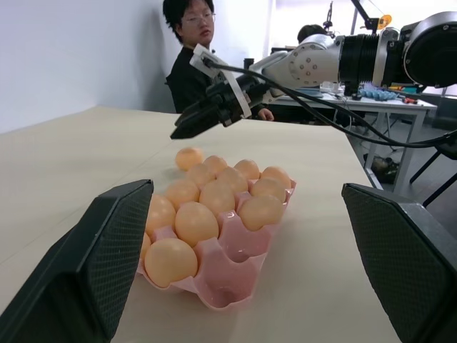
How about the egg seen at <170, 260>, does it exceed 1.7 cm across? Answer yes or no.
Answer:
yes
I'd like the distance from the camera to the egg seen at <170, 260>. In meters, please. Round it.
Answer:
0.20 m
